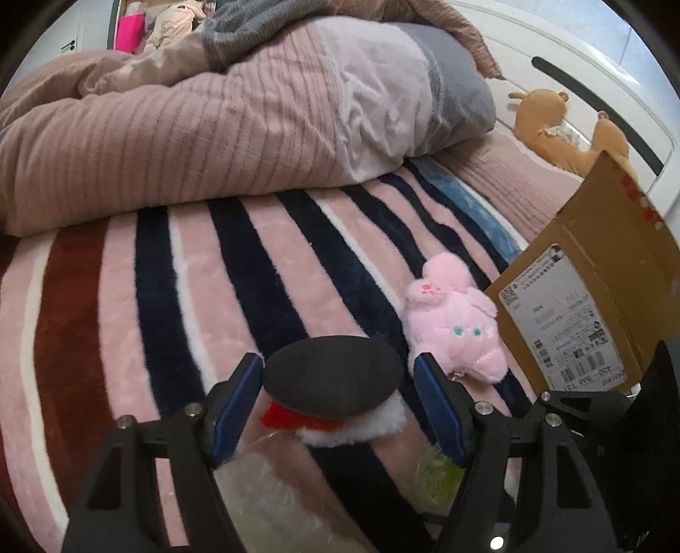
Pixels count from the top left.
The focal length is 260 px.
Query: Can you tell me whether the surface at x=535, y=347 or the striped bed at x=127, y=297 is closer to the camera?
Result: the striped bed at x=127, y=297
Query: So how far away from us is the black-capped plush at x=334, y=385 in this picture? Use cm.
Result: 10.7 cm
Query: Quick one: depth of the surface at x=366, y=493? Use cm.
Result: 11.2 cm
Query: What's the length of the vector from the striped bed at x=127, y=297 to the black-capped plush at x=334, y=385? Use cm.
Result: 15.2 cm
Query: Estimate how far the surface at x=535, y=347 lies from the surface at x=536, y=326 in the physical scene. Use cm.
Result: 2.0 cm
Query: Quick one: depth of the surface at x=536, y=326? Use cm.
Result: 16.9 cm
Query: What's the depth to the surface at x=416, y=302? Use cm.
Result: 16.5 cm
